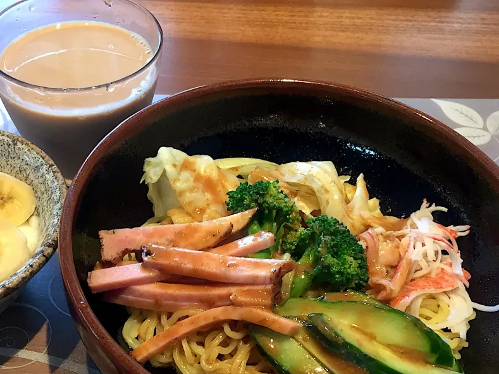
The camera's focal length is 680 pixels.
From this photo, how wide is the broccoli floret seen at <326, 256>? 3.8 centimetres
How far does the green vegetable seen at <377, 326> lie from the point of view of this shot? 26.1 centimetres
